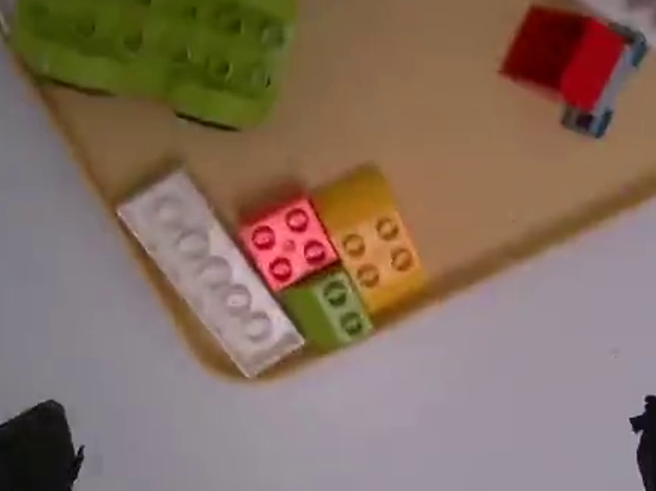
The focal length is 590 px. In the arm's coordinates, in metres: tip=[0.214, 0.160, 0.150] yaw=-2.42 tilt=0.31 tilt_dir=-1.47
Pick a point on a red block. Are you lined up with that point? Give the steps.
Red block: at (288, 243)
Where the gripper would land: (288, 224)
Offset right in the picture ≈ 0.000 m
Offset up in the picture ≈ -0.008 m
Picture right, in the arm's axes = (cos(yaw), sin(yaw)) = (cos(-2.42), sin(-2.42)) = (-0.751, -0.661)
Picture up, in the arm's axes = (-sin(yaw), cos(yaw)) = (0.661, -0.751)
Move = offset right × picture right + offset up × picture up = 0.000 × (-0.751, -0.661) + (-0.008) × (0.661, -0.751) = (-0.005, 0.006) m
New position = tip + move = (0.214, 0.160) + (-0.005, 0.006) = (0.209, 0.166) m
Distance to move = √((-0.005)² + 0.006²) = 0.008 m
Lined up (within 0.02 m)? 0.008 < 0.02, so yes
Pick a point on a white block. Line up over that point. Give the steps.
White block: at (171, 220)
Where the gripper would land: (288, 224)
Offset right in the picture ≈ -0.049 m
Offset up in the picture ≈ 0.002 m
Picture right, in the arm's axes = (cos(yaw), sin(yaw)) = (cos(-2.42), sin(-2.42)) = (-0.751, -0.661)
Picture up, in the arm's axes = (-sin(yaw), cos(yaw)) = (0.661, -0.751)
Move = offset right × picture right + offset up × picture up = -0.049 × (-0.751, -0.661) + 0.002 × (0.661, -0.751) = (0.038, 0.031) m
New position = tip + move = (0.214, 0.160) + (0.038, 0.031) = (0.252, 0.191) m
Distance to move = √(0.038² + 0.031²) = 0.049 m
Lined up before moving (within 0.02 m)? 0.049 ≥ 0.02, so no
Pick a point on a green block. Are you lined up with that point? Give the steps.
Green block: at (128, 15)
Where the gripper would land: (288, 224)
Offset right in the picture ≈ -0.056 m
Offset up in the picture ≈ 0.083 m
Picture right, in the arm's axes = (cos(yaw), sin(yaw)) = (cos(-2.42), sin(-2.42)) = (-0.751, -0.661)
Picture up, in the arm's axes = (-sin(yaw), cos(yaw)) = (0.661, -0.751)
Move = offset right × picture right + offset up × picture up = -0.056 × (-0.751, -0.661) + 0.083 × (0.661, -0.751) = (0.097, -0.025) m
New position = tip + move = (0.214, 0.160) + (0.097, -0.025) = (0.311, 0.135) m
Distance to move = √(0.097² + (-0.025)²) = 0.100 m
Lined up (within 0.02 m)? 0.100 ≥ 0.02, so no
